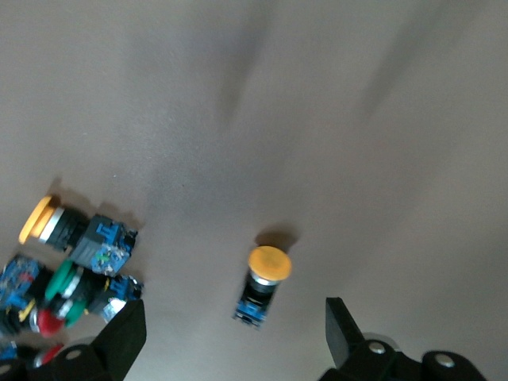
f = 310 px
Q1. Suppose you drive the end effector forward by 20 cm. Would you still come up short of the yellow button at (268, 261)?
A1. no

Q2. Does the yellow button at (268, 261) lie on the left-hand or right-hand side of the gripper?
A2. right

